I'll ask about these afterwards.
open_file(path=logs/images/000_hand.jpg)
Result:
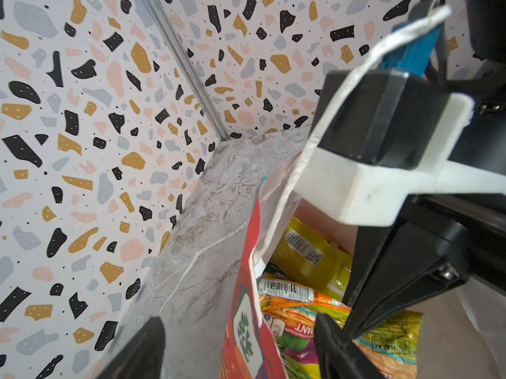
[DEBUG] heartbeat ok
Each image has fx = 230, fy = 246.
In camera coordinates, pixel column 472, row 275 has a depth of 5.1 inches.
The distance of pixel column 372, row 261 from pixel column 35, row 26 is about 23.7 inches.
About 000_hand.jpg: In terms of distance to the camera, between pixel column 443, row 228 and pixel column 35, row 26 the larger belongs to pixel column 35, row 26.
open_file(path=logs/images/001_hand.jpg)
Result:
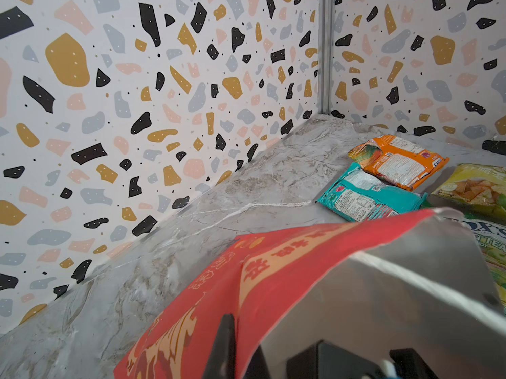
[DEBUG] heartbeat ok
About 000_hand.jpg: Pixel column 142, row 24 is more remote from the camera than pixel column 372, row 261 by 17.4 inches.
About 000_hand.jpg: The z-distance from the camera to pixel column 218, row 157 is 30.0 inches.
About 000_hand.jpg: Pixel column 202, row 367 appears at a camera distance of 14.3 inches.
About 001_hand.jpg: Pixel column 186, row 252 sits 17.5 inches from the camera.
